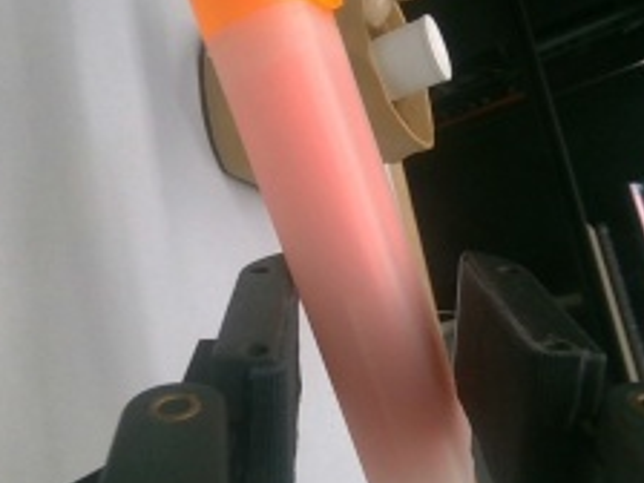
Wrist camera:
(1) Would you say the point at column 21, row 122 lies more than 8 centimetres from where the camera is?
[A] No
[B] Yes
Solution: B
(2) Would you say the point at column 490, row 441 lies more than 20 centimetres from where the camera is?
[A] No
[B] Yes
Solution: A
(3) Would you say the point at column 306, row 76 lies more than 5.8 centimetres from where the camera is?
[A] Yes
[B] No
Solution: A
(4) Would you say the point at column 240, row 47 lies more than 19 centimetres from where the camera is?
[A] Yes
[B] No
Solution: B
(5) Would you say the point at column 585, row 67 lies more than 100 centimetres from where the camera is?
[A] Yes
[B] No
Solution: A
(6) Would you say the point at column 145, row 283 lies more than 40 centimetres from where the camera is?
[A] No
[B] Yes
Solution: A
